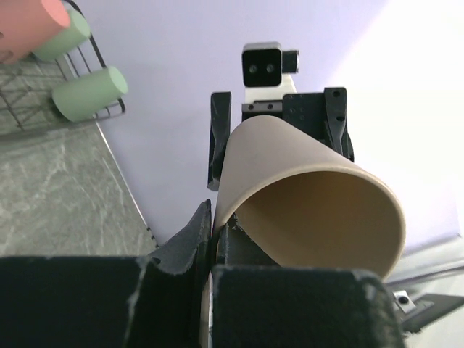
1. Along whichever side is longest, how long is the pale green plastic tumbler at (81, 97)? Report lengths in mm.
144
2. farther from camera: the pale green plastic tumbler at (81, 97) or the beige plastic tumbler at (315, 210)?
pale green plastic tumbler
